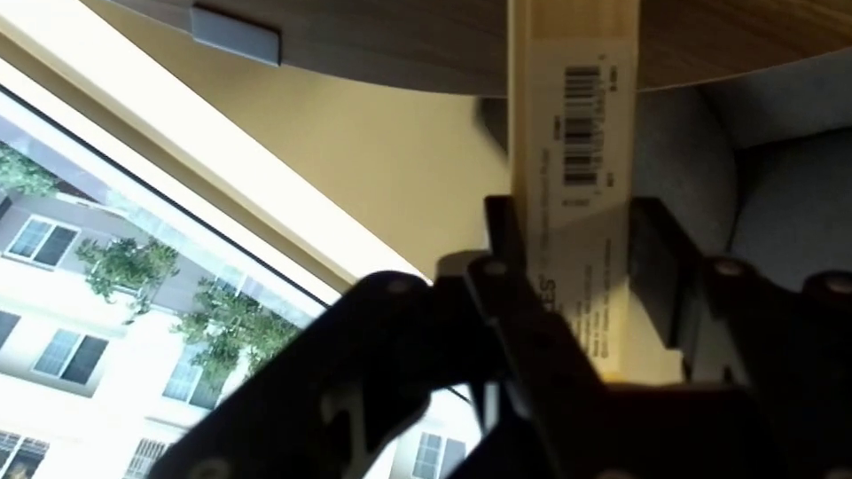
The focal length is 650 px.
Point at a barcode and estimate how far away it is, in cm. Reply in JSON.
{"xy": [583, 75], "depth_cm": 15.2}
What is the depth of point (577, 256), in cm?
16.3
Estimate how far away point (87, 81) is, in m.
0.773
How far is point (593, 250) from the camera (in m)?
0.163
